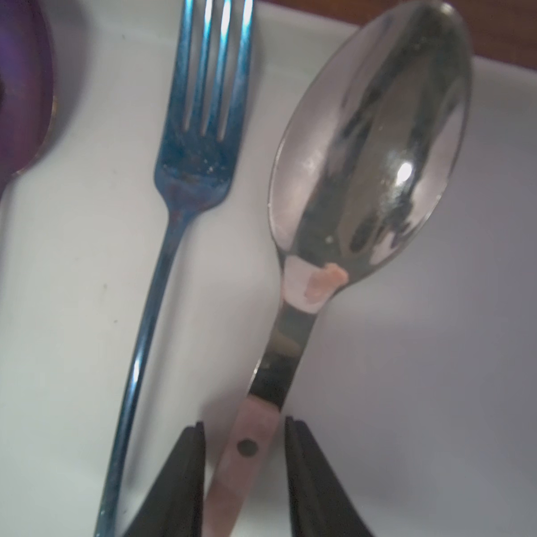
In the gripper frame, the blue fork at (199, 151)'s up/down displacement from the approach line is 0.077 m up.
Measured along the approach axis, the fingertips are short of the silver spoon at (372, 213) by 0.011 m.
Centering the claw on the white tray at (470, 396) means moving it 0.071 m right and 0.015 m up.
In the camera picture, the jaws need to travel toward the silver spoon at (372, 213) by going up.
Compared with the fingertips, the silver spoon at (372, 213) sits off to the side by 0.034 m right.
